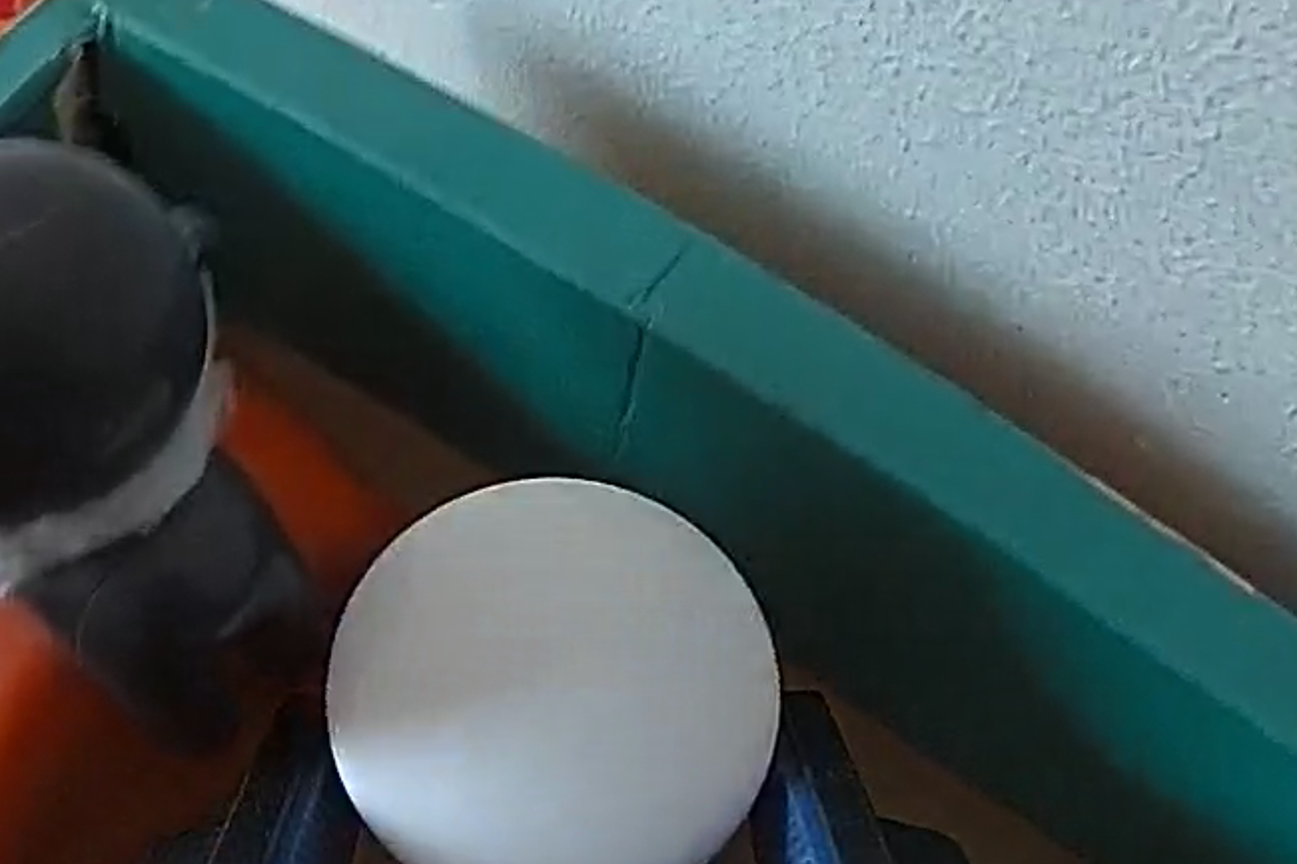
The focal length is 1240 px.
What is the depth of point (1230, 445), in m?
0.118
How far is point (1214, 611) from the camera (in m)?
0.101
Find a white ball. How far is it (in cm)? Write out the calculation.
Position in the image: (555, 701)
Edge pixels: (349, 598), (756, 801)
Span in pixels = sqrt((756 - 349)**2 + (801 - 598)**2) = 455 px
Real span ~ 4.1 cm
Depth = focal length * real span / span in pixels = 1240 * 4.1 / 455 = 11.2 cm
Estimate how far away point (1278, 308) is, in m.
0.102
